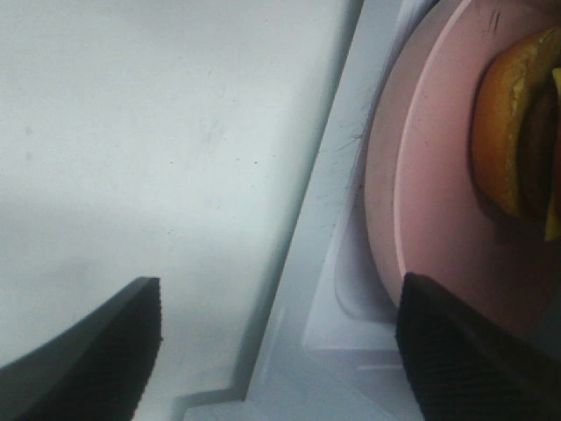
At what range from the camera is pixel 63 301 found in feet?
0.612

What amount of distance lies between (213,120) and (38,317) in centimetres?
11.3

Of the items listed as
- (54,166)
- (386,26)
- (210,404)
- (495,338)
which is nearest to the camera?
(495,338)

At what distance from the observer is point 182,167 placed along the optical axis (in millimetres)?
206

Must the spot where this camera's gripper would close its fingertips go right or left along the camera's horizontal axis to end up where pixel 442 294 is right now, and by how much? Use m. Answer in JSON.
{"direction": "right", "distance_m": 0.038}

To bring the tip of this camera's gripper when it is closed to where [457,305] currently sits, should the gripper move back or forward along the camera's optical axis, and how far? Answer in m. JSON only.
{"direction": "back", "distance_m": 0.022}

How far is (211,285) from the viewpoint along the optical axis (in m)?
0.227

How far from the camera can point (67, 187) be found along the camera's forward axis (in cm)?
18.0

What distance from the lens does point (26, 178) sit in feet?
0.561

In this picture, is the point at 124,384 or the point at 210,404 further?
the point at 210,404

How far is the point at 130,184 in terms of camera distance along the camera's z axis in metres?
0.194

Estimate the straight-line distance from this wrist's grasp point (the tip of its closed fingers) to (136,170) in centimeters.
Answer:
10.6

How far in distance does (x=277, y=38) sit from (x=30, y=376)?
0.190m

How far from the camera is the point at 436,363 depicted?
9.7 centimetres

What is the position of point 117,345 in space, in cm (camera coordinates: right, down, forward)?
(-3.3, 3.1, 8.9)

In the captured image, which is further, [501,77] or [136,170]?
[501,77]

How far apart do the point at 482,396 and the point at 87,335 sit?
2.90 inches

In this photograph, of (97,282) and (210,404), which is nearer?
(97,282)

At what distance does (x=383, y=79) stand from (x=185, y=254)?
12.7 cm

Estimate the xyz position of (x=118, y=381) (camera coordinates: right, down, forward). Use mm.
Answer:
(-33, 38, 90)

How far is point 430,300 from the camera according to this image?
100 millimetres

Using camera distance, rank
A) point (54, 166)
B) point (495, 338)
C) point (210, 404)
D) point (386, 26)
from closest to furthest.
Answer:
point (495, 338) < point (54, 166) < point (386, 26) < point (210, 404)

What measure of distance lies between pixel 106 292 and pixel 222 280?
0.058m

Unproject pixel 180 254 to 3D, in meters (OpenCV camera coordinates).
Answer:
(-0.049, 0.030, 0.213)

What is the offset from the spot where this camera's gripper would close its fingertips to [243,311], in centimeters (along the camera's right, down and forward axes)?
(-2.1, 3.4, 12.0)

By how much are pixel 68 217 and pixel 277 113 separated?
0.112 meters

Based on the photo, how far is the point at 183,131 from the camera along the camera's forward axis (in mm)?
203
